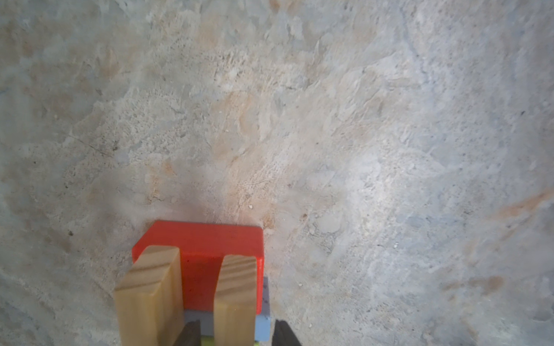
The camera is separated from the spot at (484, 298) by 153 millimetres.
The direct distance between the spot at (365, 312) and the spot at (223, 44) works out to 155 millimetres.
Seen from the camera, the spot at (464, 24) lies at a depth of 120 millimetres.
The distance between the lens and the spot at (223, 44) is 113 millimetres.
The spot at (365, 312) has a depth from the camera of 151 millimetres.
